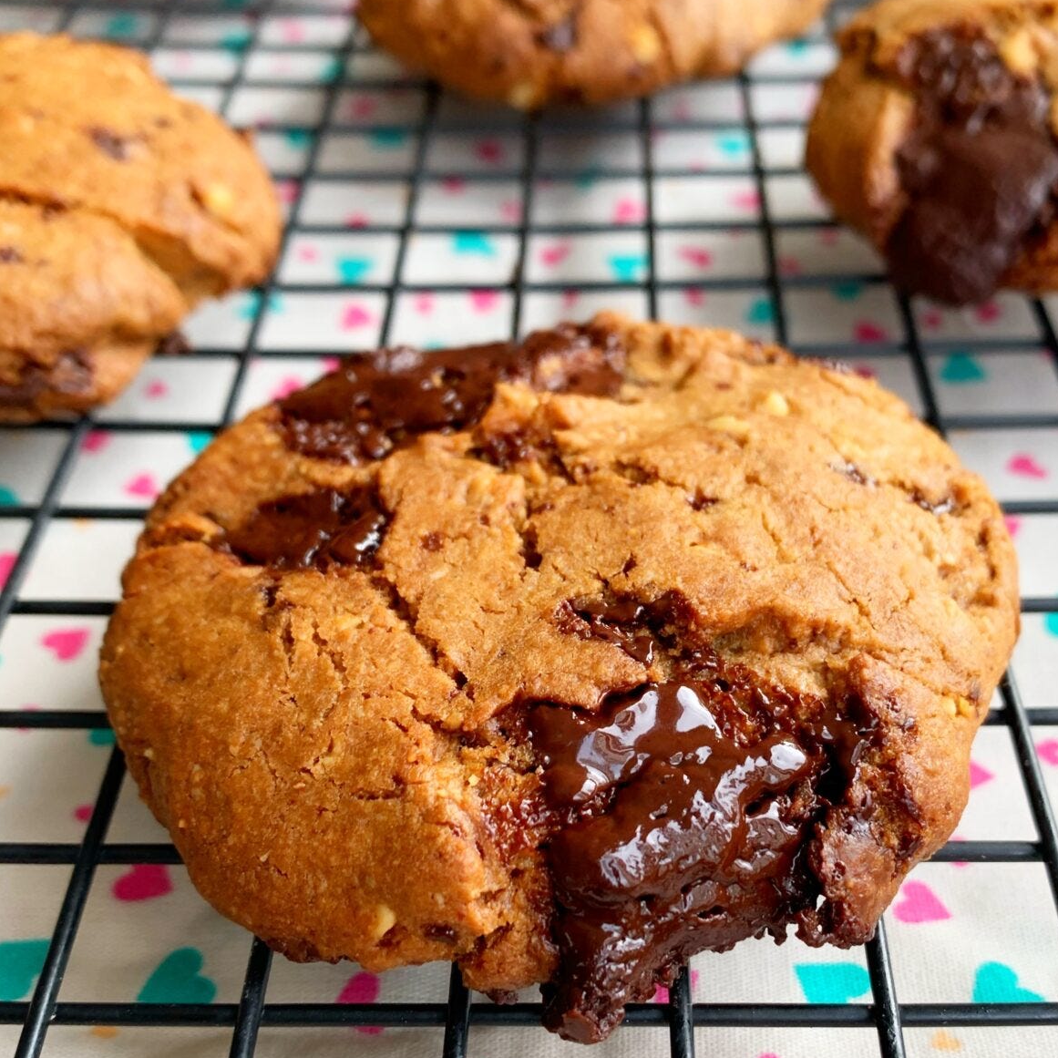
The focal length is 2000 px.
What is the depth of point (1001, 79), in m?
0.258
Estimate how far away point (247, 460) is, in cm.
21.8
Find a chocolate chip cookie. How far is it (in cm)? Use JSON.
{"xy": [564, 659], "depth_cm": 18.9}
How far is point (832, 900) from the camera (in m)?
0.185
